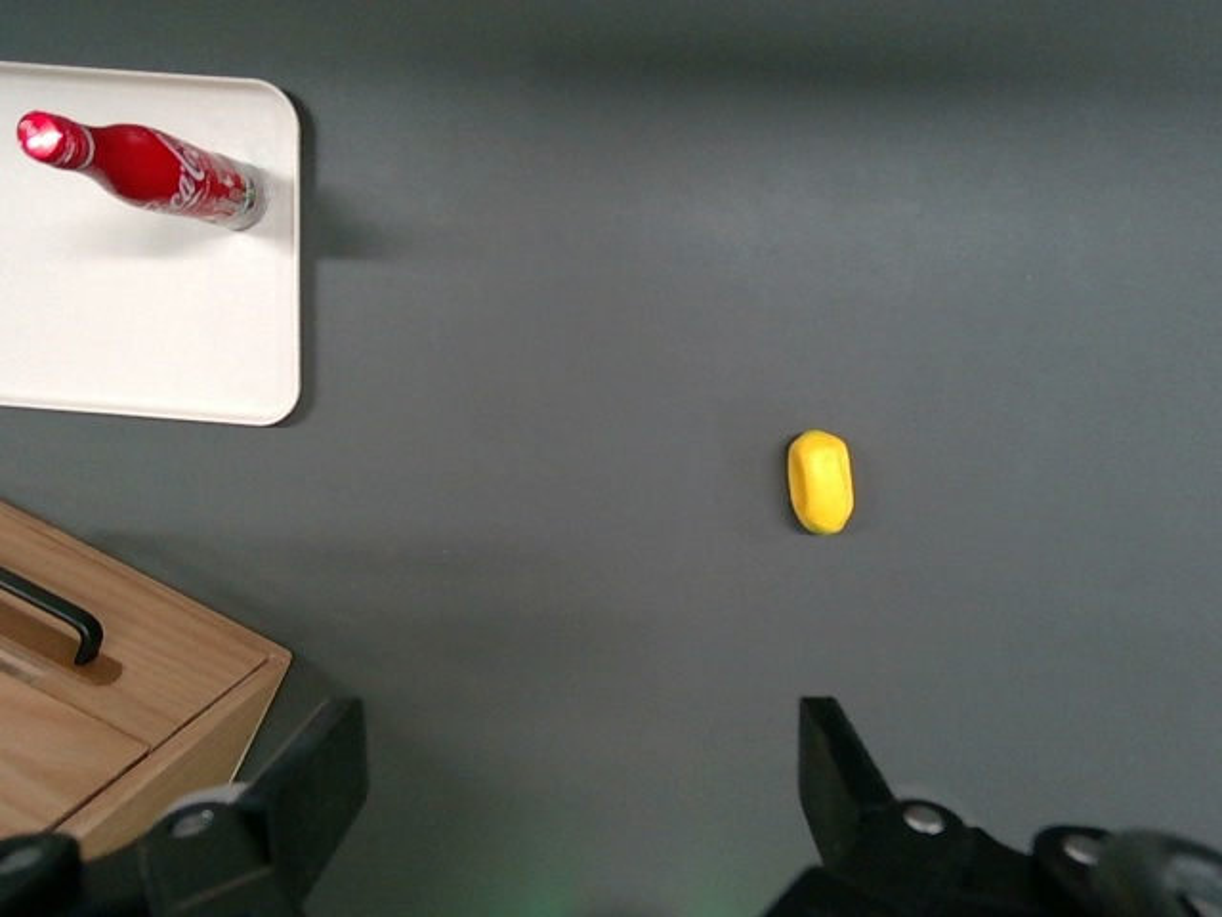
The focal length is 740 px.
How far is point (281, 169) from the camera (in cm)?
57.6
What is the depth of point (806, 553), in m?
0.62
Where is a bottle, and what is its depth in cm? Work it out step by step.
Location: (146, 167)
Edge pixels: (127, 203), (156, 130)
Size in pixels = √((156 − 127)² + (203 − 130)²) = 79 px
Physical size ≈ 5.0 cm
Depth = focal length × physical size ÷ size in pixels = 740 × 5.0 ÷ 79 = 46.8 cm
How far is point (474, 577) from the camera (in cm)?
63.1
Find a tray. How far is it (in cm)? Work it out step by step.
Location: (138, 314)
Edge pixels: (149, 73), (149, 415)
Size in pixels = 415 − 73 = 342 px
Physical size ≈ 26.9 cm
Depth = focal length × physical size ÷ size in pixels = 740 × 26.9 ÷ 342 = 58.2 cm
